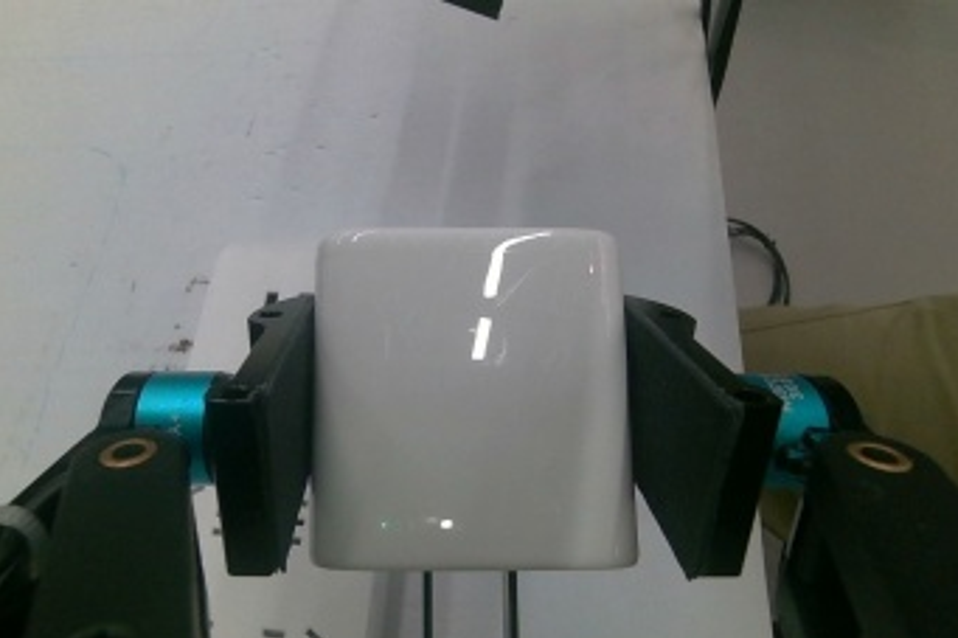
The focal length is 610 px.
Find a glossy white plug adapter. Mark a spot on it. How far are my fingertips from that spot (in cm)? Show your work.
Where the fingertips would meet: at (462, 377), depth ~ 11.4 cm
Glossy white plug adapter: at (473, 479), depth ~ 9.0 cm
Forward = object depth - fingertip depth = 9.0 - 11.4 = -2.4 cm
Right of the fingertips ~ 0.0 cm
Down from the fingertips ~ 1.3 cm
Straight-line distance = sqrt(forward**2 + right**2 + down**2) = sqrt((-2.4)**2 + 0.0**2 + 1.3**2) = 2.7 cm
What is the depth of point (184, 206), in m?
0.315
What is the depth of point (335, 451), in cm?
9.1
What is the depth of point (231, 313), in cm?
24.9
